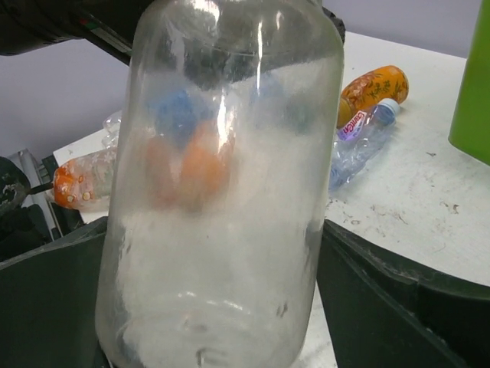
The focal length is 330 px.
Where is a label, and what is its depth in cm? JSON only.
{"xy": [348, 132], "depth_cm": 45.5}
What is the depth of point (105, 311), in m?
0.10
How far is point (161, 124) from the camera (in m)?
0.10
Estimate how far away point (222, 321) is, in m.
0.09
